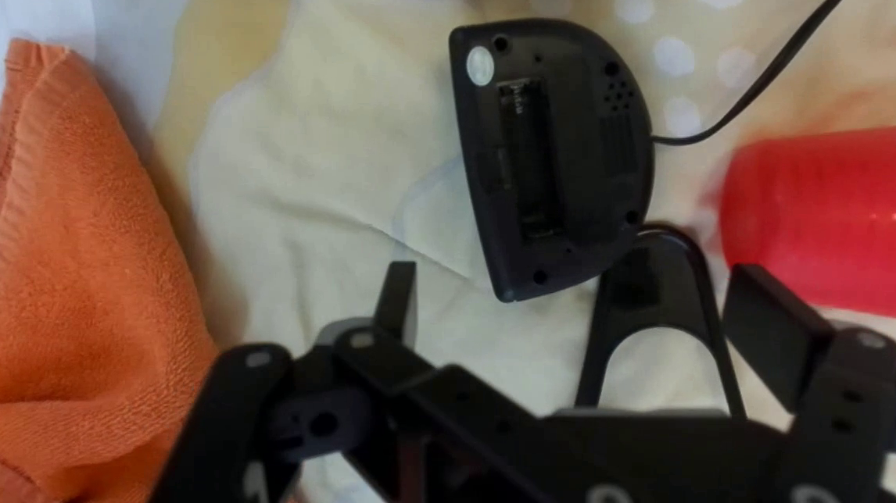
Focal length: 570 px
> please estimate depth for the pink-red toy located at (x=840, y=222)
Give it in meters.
0.183 m
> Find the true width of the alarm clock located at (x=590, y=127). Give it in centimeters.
6.9 cm
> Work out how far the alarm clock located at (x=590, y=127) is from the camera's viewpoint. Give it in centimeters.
20.5 cm
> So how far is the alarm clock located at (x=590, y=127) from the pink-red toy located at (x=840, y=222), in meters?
0.085 m
